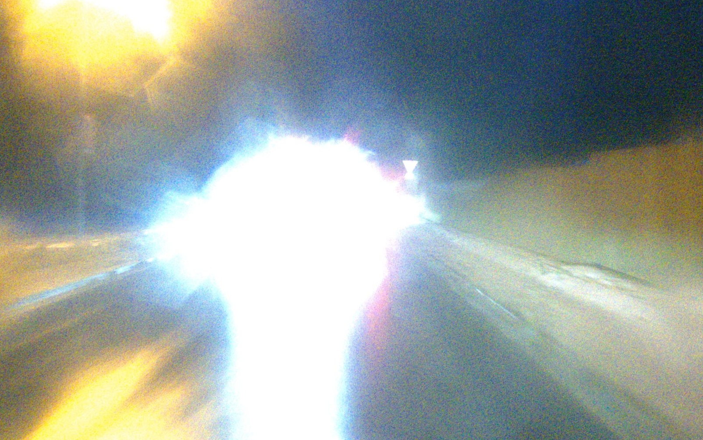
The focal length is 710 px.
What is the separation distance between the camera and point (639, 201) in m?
11.4

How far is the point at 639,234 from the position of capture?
11.4m

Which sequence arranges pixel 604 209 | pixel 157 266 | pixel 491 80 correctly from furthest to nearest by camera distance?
1. pixel 491 80
2. pixel 157 266
3. pixel 604 209

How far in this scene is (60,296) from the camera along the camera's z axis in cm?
1081

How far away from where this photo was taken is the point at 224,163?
131 ft

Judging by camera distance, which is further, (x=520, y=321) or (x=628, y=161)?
(x=628, y=161)

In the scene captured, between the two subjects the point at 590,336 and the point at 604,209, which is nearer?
the point at 590,336

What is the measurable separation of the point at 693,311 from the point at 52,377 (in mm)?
6984

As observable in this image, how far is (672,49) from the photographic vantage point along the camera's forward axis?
37.1m

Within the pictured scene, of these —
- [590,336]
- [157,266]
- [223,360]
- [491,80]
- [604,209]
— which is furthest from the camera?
[491,80]

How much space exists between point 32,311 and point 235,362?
409cm

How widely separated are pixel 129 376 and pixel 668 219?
7.96 metres

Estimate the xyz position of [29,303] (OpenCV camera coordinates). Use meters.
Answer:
(-4.38, 1.08, 9.83)

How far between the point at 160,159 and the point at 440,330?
47.4 meters

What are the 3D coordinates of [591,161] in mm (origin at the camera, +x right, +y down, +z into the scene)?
(4713, -1091, 13771)

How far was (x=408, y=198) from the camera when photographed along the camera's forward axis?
40.3 meters

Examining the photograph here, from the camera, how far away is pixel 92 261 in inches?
569

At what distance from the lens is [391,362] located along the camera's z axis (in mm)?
6742

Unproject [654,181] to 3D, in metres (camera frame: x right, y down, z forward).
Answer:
(4.67, -0.56, 10.77)

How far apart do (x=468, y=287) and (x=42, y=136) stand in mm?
47493

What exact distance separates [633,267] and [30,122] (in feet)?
156

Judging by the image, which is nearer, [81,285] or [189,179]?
[81,285]

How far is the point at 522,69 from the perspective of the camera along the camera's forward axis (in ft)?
143
